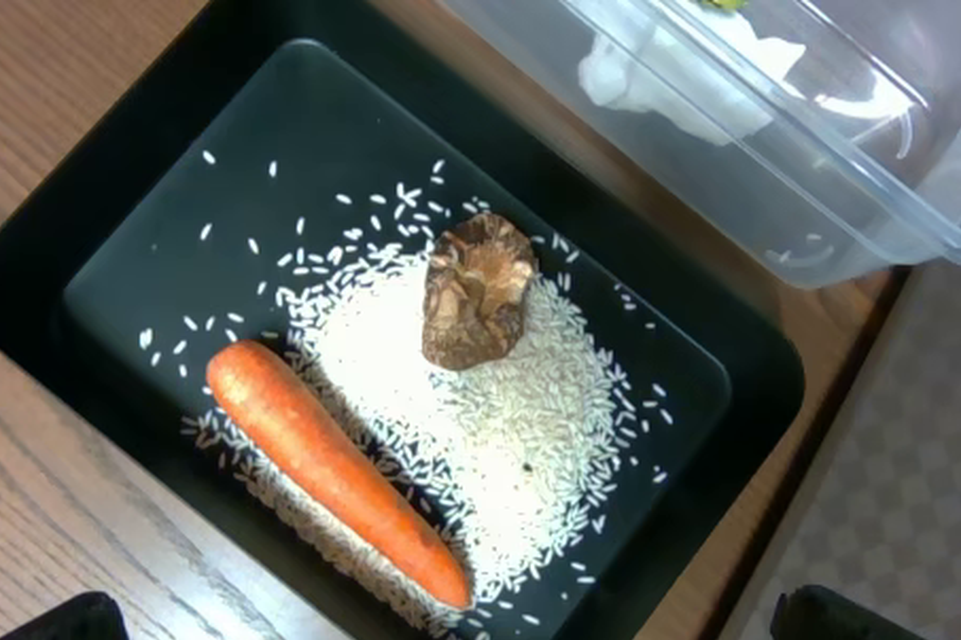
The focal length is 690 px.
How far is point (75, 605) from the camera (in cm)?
8.6
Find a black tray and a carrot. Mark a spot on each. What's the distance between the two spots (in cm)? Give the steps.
Black tray: at (96, 268), depth ~ 28.4 cm
Carrot: at (266, 399), depth ~ 25.3 cm
Offset in the image plane ~ 9.6 cm
Depth offset = 28.4 - 25.3 = 3.1 cm
Distance = sqrt(offset in the image plane**2 + depth offset**2) = sqrt(9.6**2 + 3.1**2) = 10.1 cm
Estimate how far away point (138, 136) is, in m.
0.268
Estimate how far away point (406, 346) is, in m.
0.287
